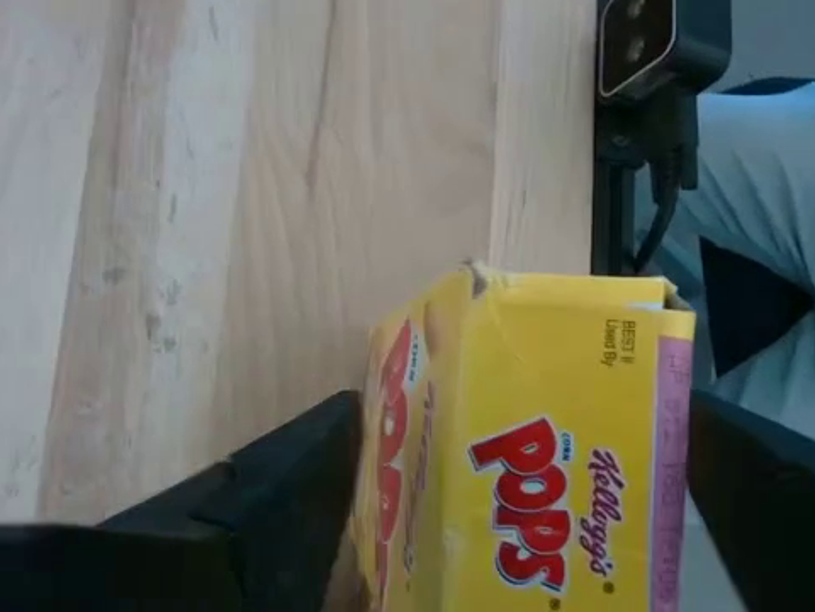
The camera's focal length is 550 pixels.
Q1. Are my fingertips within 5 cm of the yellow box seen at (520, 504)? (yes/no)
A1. yes

